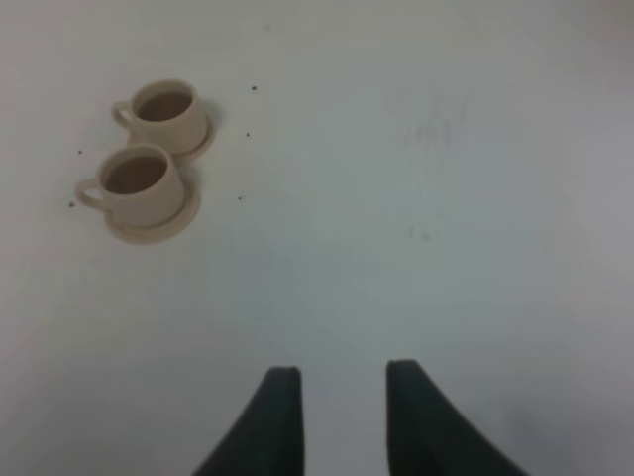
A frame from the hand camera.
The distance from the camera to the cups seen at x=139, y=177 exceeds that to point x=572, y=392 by 14.2 inches.
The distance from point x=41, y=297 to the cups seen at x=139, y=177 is 4.4 inches.
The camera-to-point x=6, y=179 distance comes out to 19.4 inches.
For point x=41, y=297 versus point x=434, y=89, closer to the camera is point x=41, y=297.
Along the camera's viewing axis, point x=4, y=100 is 21.7 inches out.
